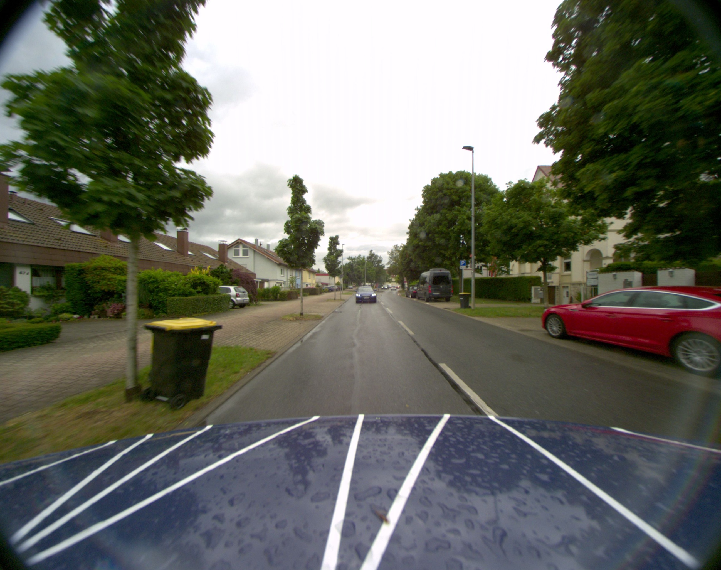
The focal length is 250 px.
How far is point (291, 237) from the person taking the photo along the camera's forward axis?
11.2 m

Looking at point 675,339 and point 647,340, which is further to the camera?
point 647,340

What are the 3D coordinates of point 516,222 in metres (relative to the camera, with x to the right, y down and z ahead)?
(7.26, -3.08, 11.89)

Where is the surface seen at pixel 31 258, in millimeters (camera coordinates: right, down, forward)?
(-13010, -1138, 9950)

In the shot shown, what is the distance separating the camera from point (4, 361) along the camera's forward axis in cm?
515

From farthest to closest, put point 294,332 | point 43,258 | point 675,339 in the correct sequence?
point 43,258 > point 294,332 > point 675,339

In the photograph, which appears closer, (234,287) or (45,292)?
(45,292)

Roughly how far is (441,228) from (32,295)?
23891 millimetres

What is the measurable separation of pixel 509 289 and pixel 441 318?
48.4 feet

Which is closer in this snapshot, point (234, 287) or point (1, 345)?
point (1, 345)

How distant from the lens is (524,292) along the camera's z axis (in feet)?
68.6

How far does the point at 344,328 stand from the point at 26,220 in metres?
15.8

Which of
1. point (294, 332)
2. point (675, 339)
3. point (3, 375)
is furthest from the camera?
point (294, 332)

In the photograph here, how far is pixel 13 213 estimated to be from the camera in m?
11.7

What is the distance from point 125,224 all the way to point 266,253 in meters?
37.4

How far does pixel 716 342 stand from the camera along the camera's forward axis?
143 inches

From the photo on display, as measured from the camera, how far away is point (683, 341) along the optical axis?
13.2 feet

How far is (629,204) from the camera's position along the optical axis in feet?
17.3

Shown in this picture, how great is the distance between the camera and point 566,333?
252 inches

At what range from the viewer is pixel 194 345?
3191 mm

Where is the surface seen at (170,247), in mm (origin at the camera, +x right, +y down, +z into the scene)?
(-15856, -3307, 20959)

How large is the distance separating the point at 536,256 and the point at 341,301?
54.1 feet

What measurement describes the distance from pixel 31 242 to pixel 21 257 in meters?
1.26
